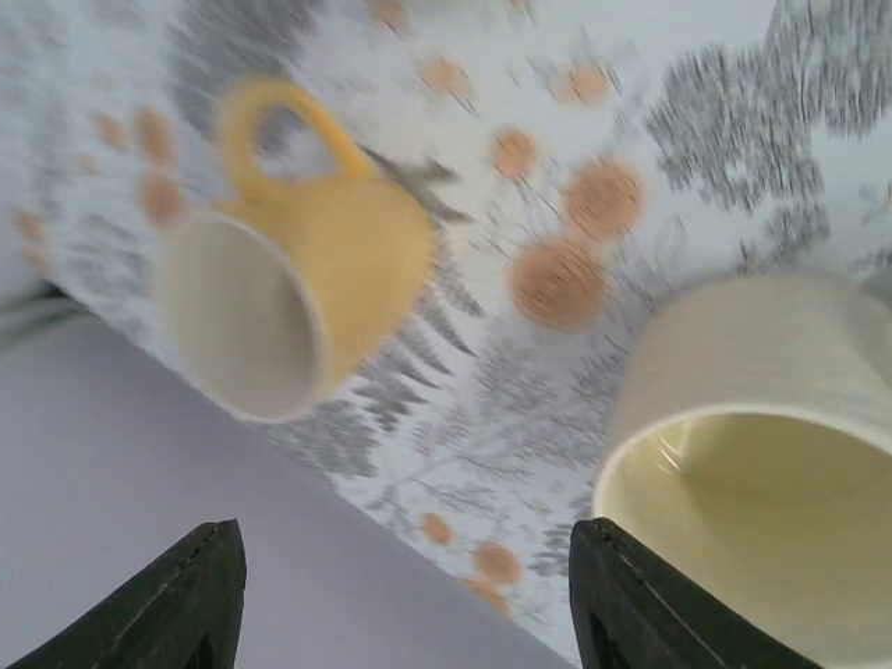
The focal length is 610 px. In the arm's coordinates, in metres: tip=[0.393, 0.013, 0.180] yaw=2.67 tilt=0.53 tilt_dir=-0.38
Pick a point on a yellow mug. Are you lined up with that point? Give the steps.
Yellow mug: pixel (293, 268)
Spot straight below the gripper: (636, 233)
Gap right in the image: about -0.082 m
Gap up in the image: about 0.007 m (measured in the arm's xy plane; from this camera angle, the point appears below the landing spot)
Image right, in the arm's axes = (cos(yaw), sin(yaw)) = (cos(2.67), sin(2.67)) = (-0.891, 0.454)
Image up, in the arm's axes = (-sin(yaw), cos(yaw)) = (-0.454, -0.891)
Move = gap right * image right + gap up * image up = -0.082 * (-0.891, 0.454) + 0.007 * (-0.454, -0.891) = (0.070, -0.043) m
New position = tip + move = (0.393, 0.013) + (0.070, -0.043) = (0.463, -0.030) m
Length of the move = sqrt(0.070^2 + (-0.043)^2) = 0.082 m
Lined up (within 0.02 m)? 0.082 >= 0.02, so no
